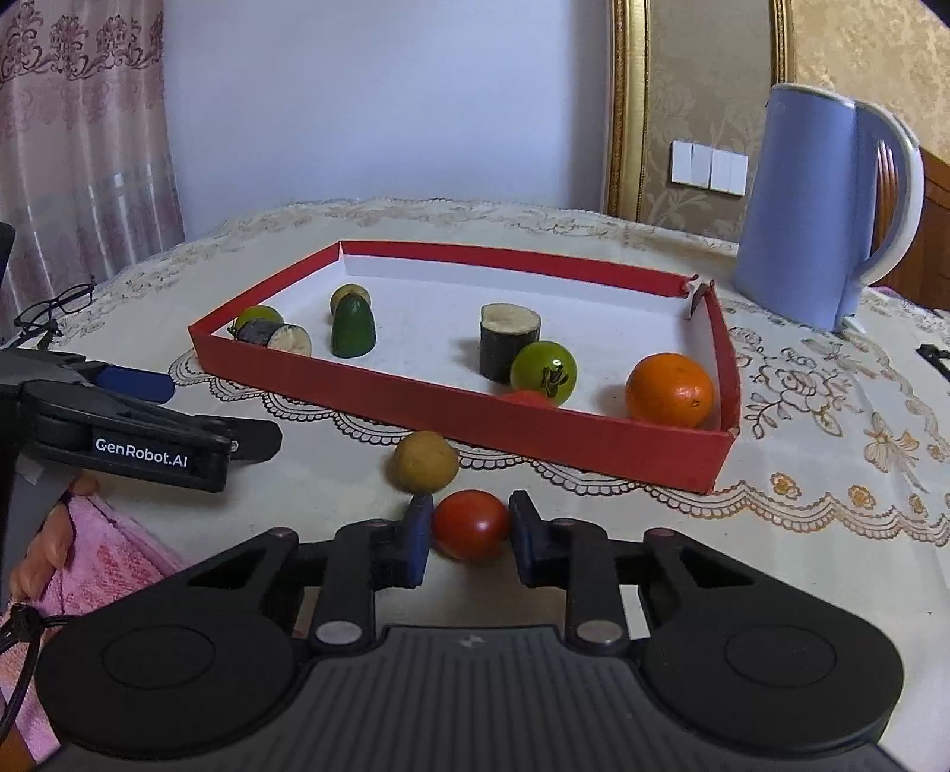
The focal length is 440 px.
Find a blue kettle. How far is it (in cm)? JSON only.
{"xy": [806, 261], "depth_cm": 30.0}
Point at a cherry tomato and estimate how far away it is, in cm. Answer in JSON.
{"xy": [469, 521], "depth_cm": 13.8}
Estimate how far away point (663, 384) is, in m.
0.19
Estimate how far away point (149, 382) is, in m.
0.22
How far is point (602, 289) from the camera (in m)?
0.32
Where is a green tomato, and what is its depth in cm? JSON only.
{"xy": [545, 368], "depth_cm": 20.4}
